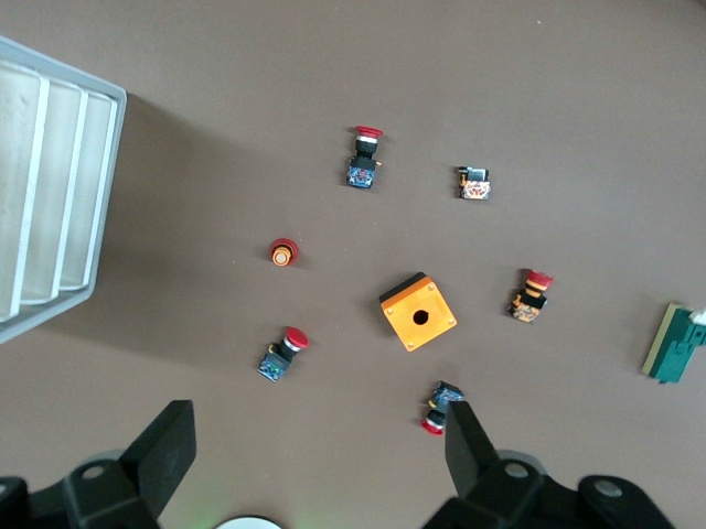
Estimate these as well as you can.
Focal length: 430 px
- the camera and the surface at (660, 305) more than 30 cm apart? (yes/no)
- yes
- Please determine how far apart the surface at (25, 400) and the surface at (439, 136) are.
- about 71.9 cm
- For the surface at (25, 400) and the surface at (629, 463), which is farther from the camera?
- the surface at (629, 463)
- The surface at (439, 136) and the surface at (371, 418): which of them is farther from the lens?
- the surface at (371, 418)
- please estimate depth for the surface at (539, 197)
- about 62.1 cm
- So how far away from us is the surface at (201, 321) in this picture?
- about 62.5 cm
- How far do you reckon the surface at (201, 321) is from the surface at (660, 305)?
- about 71.2 cm
